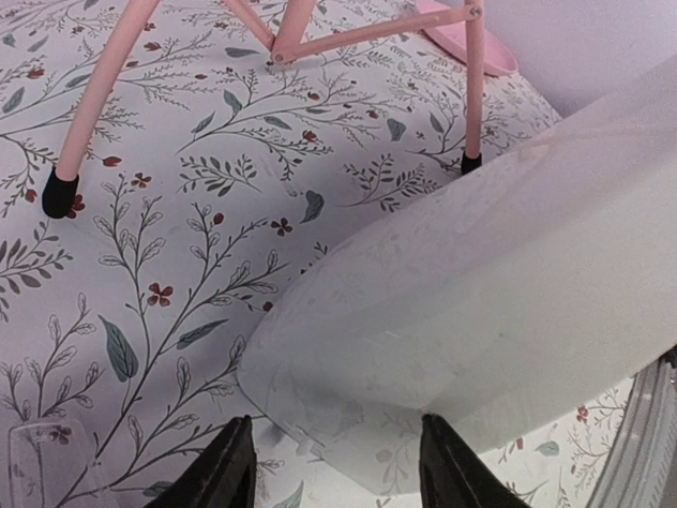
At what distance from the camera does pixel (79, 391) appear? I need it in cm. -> 13 centimetres.
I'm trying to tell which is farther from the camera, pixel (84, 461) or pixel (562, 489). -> Pixel (562, 489).
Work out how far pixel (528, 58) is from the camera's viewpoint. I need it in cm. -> 59 centimetres.
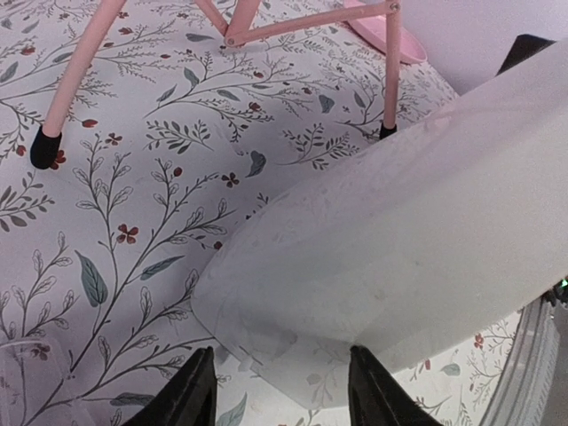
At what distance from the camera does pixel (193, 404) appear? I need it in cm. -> 7 centimetres.
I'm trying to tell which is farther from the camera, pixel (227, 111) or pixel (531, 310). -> Pixel (531, 310).
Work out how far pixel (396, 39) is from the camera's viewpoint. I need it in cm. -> 22 centimetres.
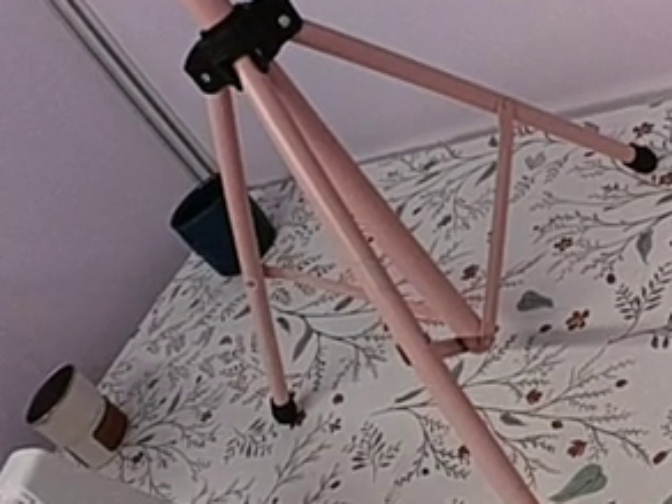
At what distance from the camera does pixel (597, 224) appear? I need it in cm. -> 54 centimetres.
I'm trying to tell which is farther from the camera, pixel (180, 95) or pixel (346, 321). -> Pixel (180, 95).
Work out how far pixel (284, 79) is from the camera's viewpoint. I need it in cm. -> 37 centimetres.
